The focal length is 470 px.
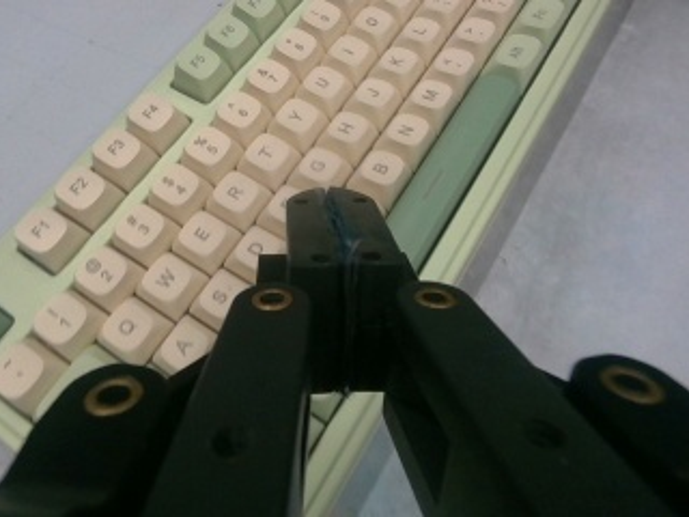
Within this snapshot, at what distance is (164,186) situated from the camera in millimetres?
155

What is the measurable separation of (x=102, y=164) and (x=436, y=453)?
145 millimetres

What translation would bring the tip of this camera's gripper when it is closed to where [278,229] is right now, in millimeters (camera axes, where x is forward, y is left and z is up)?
(46, 17, 5)

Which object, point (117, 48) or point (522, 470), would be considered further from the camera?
point (117, 48)

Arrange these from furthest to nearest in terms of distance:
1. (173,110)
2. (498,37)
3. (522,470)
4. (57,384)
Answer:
(498,37) → (173,110) → (57,384) → (522,470)

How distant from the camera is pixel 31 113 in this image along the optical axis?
0.220m

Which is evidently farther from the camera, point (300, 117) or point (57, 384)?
point (300, 117)

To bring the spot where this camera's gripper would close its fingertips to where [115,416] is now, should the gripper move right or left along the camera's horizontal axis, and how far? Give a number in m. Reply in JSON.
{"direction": "left", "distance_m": 0.023}

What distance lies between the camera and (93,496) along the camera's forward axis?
4.6 centimetres

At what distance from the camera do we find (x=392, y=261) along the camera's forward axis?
87 millimetres

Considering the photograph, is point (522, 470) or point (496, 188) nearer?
point (522, 470)

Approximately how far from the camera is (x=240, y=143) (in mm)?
169

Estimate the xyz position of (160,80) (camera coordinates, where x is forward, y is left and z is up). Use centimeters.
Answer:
(18.3, 7.5, 7.2)

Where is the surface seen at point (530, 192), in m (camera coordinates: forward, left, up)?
(0.191, -0.073, 0.026)

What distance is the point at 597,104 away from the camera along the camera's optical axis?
0.209m

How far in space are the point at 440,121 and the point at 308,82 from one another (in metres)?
0.051

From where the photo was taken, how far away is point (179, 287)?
144 mm

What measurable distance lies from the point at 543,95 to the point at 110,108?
0.636ft

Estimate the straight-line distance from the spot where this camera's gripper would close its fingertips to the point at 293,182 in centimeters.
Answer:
6.1

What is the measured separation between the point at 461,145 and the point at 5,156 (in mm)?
208

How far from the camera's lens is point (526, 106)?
0.600 feet

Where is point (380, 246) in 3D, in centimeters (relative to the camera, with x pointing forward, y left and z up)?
(9.2, -0.7, 0.2)

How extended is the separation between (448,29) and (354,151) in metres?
0.072

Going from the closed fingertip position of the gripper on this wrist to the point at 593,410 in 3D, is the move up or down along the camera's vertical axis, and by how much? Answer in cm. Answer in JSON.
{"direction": "down", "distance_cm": 2.4}

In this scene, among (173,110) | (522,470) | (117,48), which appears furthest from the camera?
(117,48)

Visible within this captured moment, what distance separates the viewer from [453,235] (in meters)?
0.160

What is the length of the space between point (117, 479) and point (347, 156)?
0.137 metres
